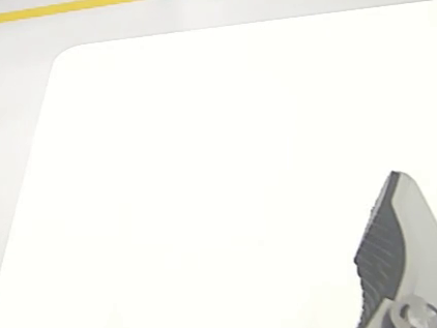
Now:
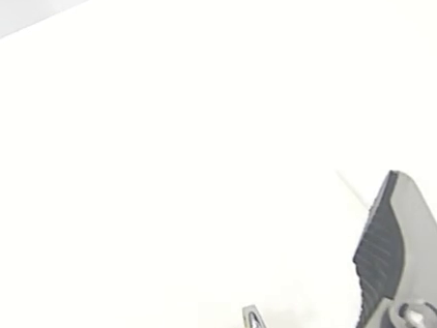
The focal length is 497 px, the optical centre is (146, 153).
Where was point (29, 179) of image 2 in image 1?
[212, 140]
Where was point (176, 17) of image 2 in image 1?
[377, 47]
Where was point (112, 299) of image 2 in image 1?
[281, 256]
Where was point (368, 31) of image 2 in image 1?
out of view
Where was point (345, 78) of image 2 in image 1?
out of view
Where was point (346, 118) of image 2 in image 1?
out of view
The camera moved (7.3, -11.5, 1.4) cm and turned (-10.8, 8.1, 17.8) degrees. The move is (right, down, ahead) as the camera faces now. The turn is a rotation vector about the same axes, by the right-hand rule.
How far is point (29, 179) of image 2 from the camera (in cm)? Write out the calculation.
Match in image 1: (212, 140)
Lens distortion: small
Corrected for the turn = (212, 140) rotated by (10.8, -8.1, -17.8) degrees = (121, 37)
Disparity in y = 37 - 179 = -142 px
Pixels from centre = 37 - 153 = -116 px
Depth = (focal length × move down - pixels from centre × move ahead) / disparity = (497 × (-11.5) - (-116) × 1.4) / (-142) = (-5715.5 - (-162.4)) / (-142) = -5553.1 / (-142) = 39.1 cm
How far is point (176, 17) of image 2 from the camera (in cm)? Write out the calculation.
Match in image 1: (377, 47)
Lens distortion: small
Corrected for the turn = (377, 47) rotated by (10.8, -8.1, -17.8) degrees = (252, -105)
Disparity in y = -105 - 17 = -122 px
Pixels from centre = -105 - 153 = -258 px
Depth = (focal length × move down - pixels from centre × move ahead) / disparity = (497 × (-11.5) - (-258) × 1.4) / (-122) = (-5715.5 - (-361.2)) / (-122) = -5354.3 / (-122) = 43.9 cm
